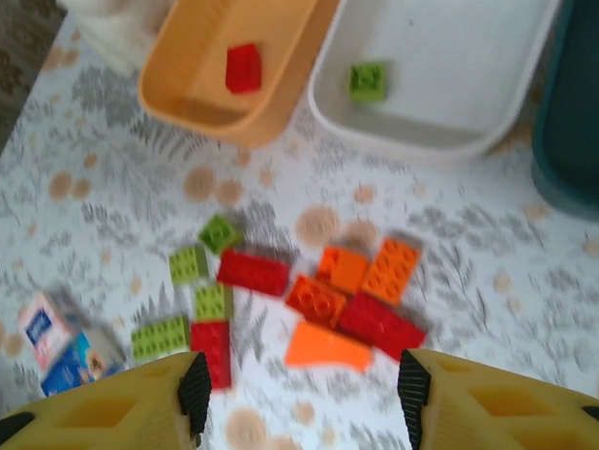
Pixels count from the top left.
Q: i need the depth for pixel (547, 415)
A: about 6 cm
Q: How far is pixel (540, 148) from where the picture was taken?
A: about 25 cm
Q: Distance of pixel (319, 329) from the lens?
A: about 30 cm
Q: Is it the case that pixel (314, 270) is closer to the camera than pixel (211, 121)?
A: yep
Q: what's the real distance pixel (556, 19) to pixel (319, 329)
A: about 29 cm
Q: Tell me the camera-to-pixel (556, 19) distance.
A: about 26 cm
